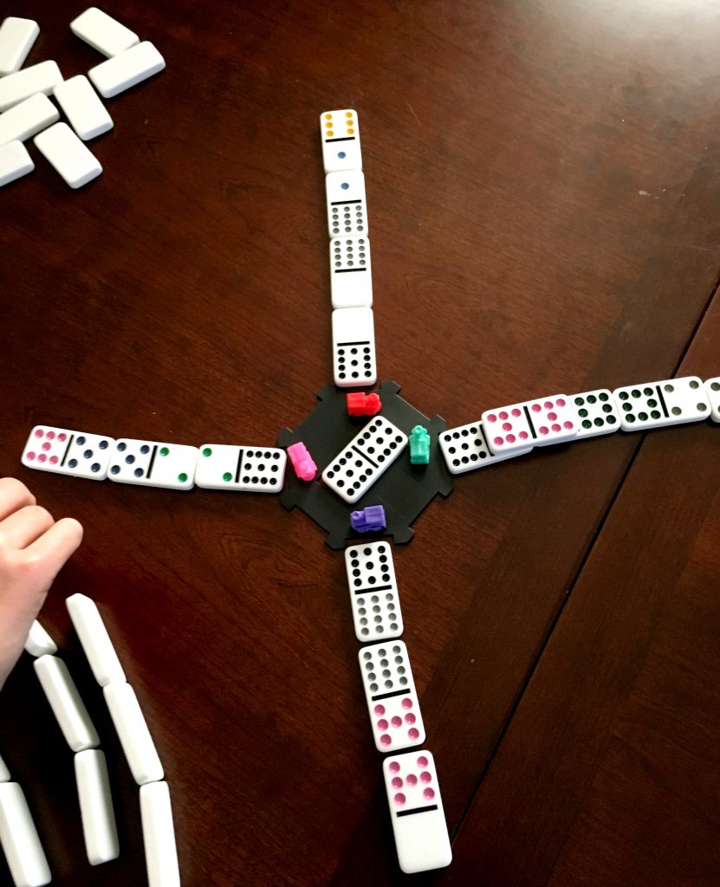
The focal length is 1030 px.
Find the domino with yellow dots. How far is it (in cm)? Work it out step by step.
Pixel: (340, 140)
Endpoints: (337, 111), (343, 171)
Span in the image = √((343 - 337)² + (171 - 111)²) = 60 px
Real span ≈ 3.6 cm
Depth = focal length × real span / span in the image = 1030 × 3.6 / 60 = 61.8 cm
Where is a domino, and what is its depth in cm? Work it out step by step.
Pixel: (417, 812)
Endpoints: (405, 752), (427, 870)
Span in the image = √((427 - 405)² + (870 - 752)²) = 120 px
Real span ≈ 5.8 cm
Depth = focal length × real span / span in the image = 1030 × 5.8 / 120 = 49.8 cm
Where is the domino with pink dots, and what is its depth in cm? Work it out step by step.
Pixel: (530, 424)
Endpoints: (486, 433), (575, 415)
Span in the image = √((575 - 486)² + (433 - 415)²) = 91 px
Real span ≈ 4.9 cm
Depth = focal length × real span / span in the image = 1030 × 4.9 / 91 = 55.5 cm
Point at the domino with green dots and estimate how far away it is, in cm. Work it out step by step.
Pixel: (241, 469)
Endpoints: (197, 467), (283, 470)
Span in the image = √((283 - 197)² + (470 - 467)²) = 86 px
Real span ≈ 4.7 cm
Depth = focal length × real span / span in the image = 1030 × 4.7 / 86 = 56.3 cm
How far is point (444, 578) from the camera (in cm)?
53.3
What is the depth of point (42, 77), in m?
0.652
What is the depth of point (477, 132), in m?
0.618
